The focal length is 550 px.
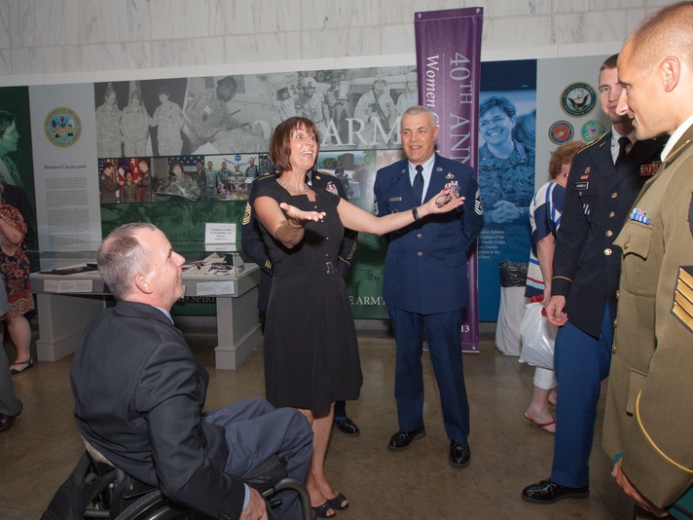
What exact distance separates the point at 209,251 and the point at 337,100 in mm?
2113

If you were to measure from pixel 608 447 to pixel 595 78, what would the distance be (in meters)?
5.02

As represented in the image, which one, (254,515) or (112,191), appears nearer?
(254,515)

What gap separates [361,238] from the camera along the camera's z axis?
19.7 ft

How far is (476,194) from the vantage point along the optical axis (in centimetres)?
317

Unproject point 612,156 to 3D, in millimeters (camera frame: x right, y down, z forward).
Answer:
(1136, -441, 2344)

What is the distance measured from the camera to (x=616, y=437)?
1351 millimetres

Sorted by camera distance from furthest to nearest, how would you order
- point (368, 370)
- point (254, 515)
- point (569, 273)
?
point (368, 370) → point (569, 273) → point (254, 515)

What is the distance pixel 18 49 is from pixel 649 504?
7.65 m

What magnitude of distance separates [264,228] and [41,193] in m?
5.14

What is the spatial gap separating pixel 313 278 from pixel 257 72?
430cm

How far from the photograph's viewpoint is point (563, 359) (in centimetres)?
245

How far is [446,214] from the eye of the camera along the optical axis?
3122mm

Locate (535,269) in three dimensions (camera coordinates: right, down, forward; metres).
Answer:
(1.43, 0.07, 4.14)

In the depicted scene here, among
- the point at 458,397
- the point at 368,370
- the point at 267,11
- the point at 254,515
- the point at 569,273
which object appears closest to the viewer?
the point at 254,515

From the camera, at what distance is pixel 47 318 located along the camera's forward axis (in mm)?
5255

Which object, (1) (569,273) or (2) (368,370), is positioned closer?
(1) (569,273)

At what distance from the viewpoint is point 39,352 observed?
17.3 feet

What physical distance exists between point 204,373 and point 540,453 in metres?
2.37

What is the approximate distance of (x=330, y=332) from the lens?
2425 millimetres

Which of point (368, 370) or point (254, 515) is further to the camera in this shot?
point (368, 370)

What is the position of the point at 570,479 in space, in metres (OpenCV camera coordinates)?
(1.09, 1.07, 2.61)

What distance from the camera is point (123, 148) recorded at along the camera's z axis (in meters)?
6.31
